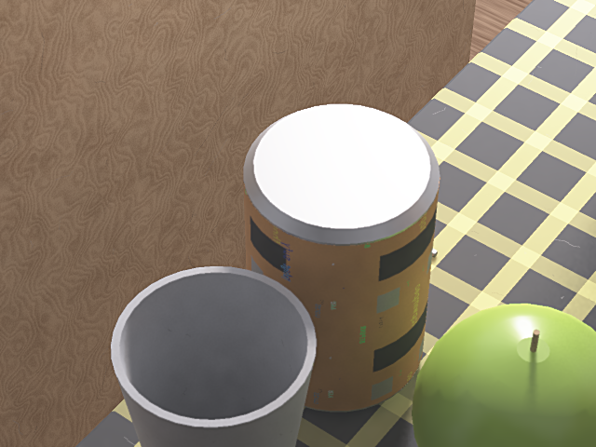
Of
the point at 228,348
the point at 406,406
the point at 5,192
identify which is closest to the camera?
the point at 228,348

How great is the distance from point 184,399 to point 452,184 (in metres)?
0.188

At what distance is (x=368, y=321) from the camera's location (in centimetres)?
59.7

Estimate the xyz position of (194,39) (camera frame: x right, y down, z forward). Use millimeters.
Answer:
(-60, -106, 903)

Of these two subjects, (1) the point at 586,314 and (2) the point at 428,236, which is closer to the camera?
(2) the point at 428,236

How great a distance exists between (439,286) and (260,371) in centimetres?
11.9

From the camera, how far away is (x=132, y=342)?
0.569m

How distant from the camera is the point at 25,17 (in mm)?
765

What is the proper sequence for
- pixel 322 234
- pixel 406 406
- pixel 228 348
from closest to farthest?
pixel 322 234
pixel 228 348
pixel 406 406

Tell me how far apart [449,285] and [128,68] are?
26.0 centimetres

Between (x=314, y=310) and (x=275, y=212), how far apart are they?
0.046 metres

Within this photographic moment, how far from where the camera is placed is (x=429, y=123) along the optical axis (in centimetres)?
76.0

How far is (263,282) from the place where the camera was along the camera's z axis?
574mm

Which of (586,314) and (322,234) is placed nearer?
(322,234)

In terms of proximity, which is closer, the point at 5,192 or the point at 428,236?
the point at 428,236

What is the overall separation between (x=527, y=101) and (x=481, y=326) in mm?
220

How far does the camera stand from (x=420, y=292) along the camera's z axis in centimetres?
60.9

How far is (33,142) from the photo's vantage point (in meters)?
0.818

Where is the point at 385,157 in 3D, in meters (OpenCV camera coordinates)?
(0.033, -0.025, 0.587)

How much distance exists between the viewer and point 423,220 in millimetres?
575

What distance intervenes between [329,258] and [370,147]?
0.050 meters

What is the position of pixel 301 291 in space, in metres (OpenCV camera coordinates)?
(0.001, 0.025, 0.586)

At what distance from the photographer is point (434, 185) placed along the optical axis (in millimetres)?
581
